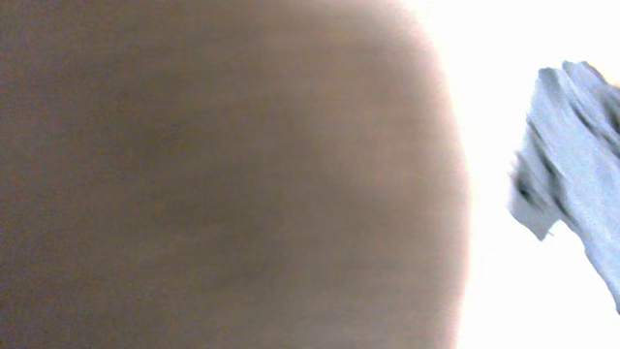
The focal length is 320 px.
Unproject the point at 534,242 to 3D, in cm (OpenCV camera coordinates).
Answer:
(33.9, 10.3, 47.5)

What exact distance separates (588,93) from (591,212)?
303 mm

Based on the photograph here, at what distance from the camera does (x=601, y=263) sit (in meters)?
0.520

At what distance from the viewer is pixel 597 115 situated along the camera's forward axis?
67.5 cm

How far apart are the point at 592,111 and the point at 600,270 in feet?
1.171

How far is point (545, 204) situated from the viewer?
20.02 inches

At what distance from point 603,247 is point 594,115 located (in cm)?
30.3

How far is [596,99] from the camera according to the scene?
696 millimetres

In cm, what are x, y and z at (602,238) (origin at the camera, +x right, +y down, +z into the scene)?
(50.6, 11.1, 54.3)

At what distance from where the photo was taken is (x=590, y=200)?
1.854ft

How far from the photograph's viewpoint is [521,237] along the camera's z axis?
0.466 m

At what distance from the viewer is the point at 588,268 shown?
0.512 metres

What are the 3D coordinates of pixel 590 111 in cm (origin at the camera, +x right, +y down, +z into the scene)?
(59.8, -13.8, 66.8)

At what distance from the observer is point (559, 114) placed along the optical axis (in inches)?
23.97

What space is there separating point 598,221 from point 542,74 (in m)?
0.298

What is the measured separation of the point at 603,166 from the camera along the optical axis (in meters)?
0.621
